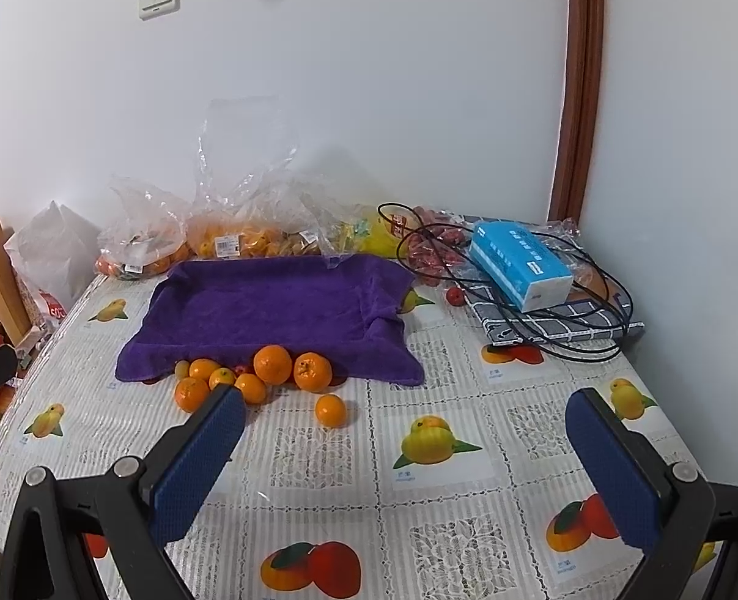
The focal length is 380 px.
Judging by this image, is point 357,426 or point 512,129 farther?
point 512,129

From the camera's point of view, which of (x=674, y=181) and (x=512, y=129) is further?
(x=512, y=129)

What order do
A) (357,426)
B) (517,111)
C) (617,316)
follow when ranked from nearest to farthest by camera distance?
(357,426) < (617,316) < (517,111)

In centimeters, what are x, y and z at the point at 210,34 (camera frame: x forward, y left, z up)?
(51.5, 30.3, 47.0)

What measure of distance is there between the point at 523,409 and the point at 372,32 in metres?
0.629

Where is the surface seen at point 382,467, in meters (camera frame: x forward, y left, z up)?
(0.331, -0.010, -0.158)

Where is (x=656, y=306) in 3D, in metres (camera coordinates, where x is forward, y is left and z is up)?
(0.452, -0.435, -0.016)

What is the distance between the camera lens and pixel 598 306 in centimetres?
49.9

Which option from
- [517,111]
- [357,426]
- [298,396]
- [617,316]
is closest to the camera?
[357,426]

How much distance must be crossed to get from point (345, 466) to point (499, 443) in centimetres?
15.3

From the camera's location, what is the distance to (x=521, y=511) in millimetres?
280

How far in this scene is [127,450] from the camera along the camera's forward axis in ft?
1.084

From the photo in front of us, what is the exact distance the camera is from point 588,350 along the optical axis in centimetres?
40.9

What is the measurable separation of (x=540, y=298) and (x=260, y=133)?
1.564 feet

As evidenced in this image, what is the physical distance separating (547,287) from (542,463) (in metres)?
0.248

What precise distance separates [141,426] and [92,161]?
0.626m

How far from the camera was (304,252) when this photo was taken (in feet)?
2.047

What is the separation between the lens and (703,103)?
289mm

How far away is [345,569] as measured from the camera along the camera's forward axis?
250mm

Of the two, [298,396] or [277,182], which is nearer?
[298,396]

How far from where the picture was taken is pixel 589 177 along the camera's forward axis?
2.028 ft

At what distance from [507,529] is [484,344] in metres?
0.240

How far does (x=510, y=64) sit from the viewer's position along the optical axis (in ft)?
1.846
